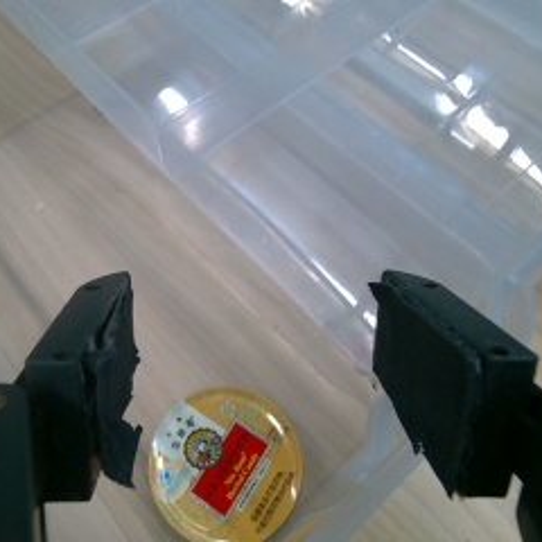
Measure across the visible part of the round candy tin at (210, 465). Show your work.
Physical span ≈ 6.7 cm
Opposite edges: (150, 465), (301, 465)
Span in pixels = 301 - 150 = 151 px
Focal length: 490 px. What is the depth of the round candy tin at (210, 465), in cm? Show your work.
Distance = focal length · physical span / span in pixels = 490 · 6.7 / 151 = 21.7 cm
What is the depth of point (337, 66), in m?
0.364
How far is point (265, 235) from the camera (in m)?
0.301
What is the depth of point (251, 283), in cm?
28.7
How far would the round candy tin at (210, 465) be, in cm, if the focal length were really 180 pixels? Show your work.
Distance = focal length · physical span / span in pixels = 180 · 6.7 / 151 = 8.0 cm
